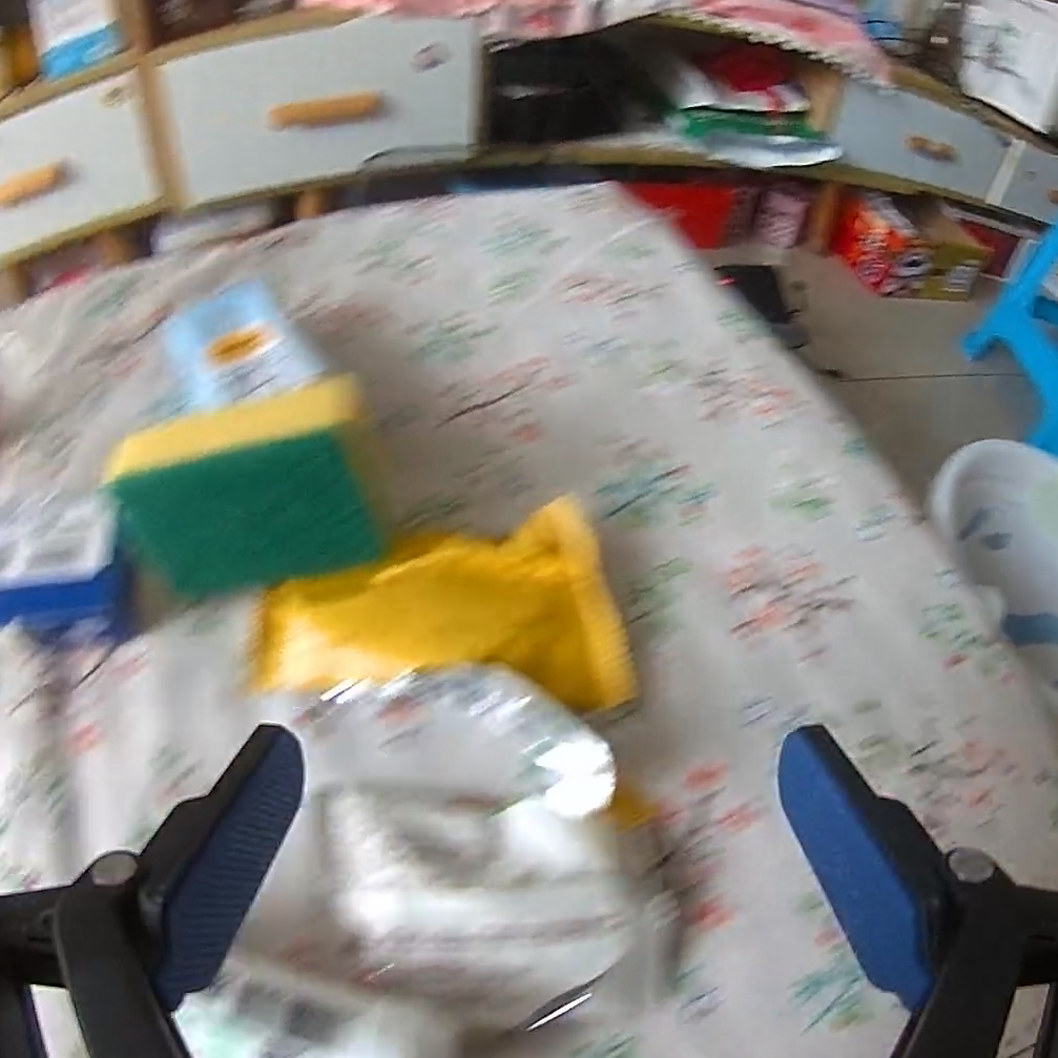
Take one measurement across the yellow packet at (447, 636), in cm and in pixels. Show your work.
Physical size: about 12.4 cm
Edge pixels: (254, 684), (610, 596)
Apparent size = sqrt((610 - 254)^2 + (684 - 596)^2) = 367 px
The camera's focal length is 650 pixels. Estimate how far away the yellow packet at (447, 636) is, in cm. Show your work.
Depth = focal length * physical size / apparent size = 650 * 12.4 / 367 = 22.0 cm
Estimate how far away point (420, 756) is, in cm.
19.5
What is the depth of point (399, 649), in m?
0.195
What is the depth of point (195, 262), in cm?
32.7
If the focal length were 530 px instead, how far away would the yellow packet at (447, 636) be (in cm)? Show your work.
Depth = focal length * physical size / apparent size = 530 * 12.4 / 367 = 17.9 cm
